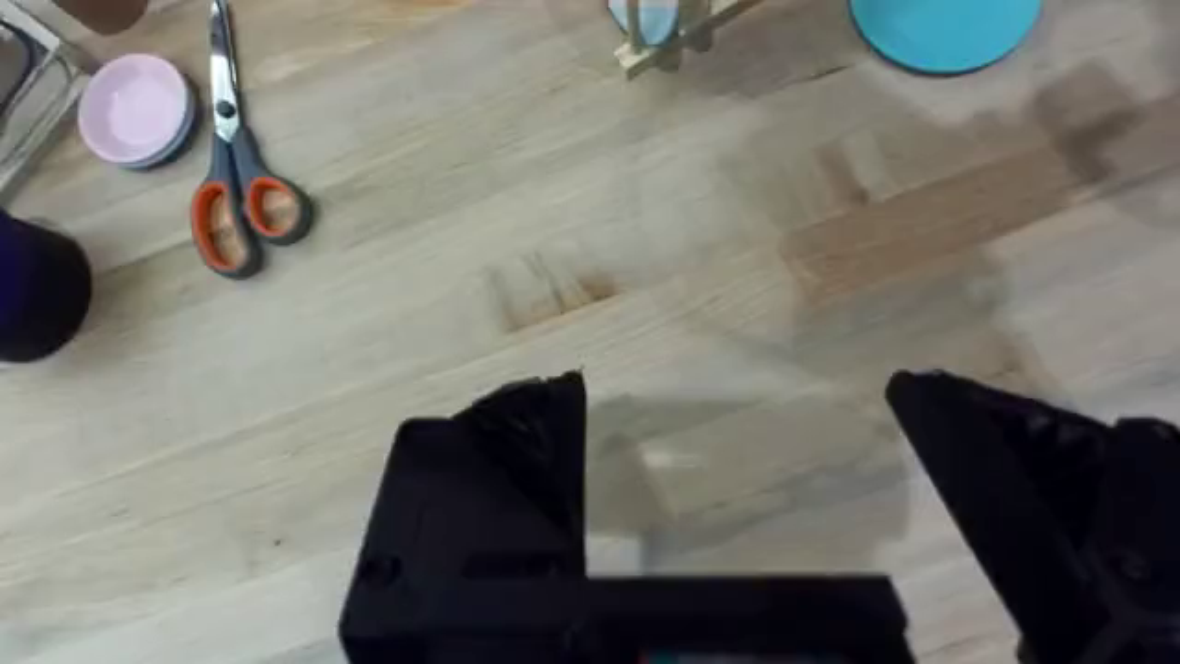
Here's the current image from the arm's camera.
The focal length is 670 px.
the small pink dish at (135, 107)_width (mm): 85
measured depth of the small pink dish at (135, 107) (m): 0.47
